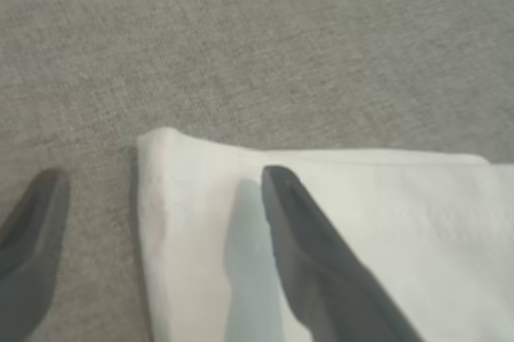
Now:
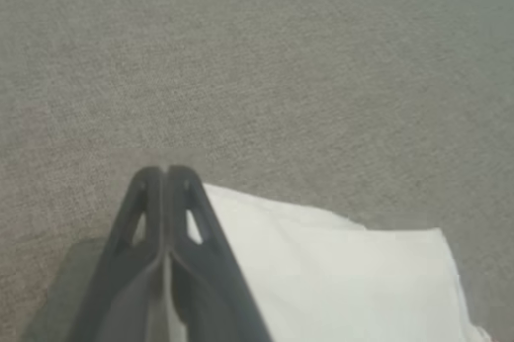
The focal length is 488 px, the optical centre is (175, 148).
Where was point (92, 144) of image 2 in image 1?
[121, 25]
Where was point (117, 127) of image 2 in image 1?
[154, 4]
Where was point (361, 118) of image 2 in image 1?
[467, 10]
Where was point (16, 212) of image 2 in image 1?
[17, 106]
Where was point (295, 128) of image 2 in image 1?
[385, 19]
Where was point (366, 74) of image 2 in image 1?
out of view
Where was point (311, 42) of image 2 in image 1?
out of view
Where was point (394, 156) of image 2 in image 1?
[510, 60]
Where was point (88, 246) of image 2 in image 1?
[117, 155]
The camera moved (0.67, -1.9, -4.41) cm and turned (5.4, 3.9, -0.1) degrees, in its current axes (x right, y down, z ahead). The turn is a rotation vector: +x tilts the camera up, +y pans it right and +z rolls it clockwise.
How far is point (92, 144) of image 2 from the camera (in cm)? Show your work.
In image 1: (121, 25)
Lens distortion: small
Corrected for the turn = (121, 25) rotated by (-5.4, -3.9, 0.1) degrees = (89, 72)
Parallax in y = 72 − 144 = -72 px
Pixels from centre = 72 − 148 = -76 px
Depth = (focal length × move down − pixels from centre × move ahead) ÷ parallax = (488 × (-1.9) − (-76) × (-4.41)) ÷ (-72) = (-927.2 − 335.16) ÷ (-72) = -1262.36 ÷ (-72) = 17.5 cm
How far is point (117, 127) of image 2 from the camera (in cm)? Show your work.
In image 1: (154, 4)
Lens distortion: small
Corrected for the turn = (154, 4) rotated by (-5.4, -3.9, 0.1) degrees = (122, 52)
Parallax in y = 52 − 127 = -75 px
Pixels from centre = 52 − 148 = -96 px
Depth = (focal length × move down − pixels from centre × move ahead) ÷ parallax = (488 × (-1.9) − (-96) × (-4.41)) ÷ (-75) = (-927.2 − 423.36) ÷ (-75) = -1350.56 ÷ (-75) = 18.0 cm
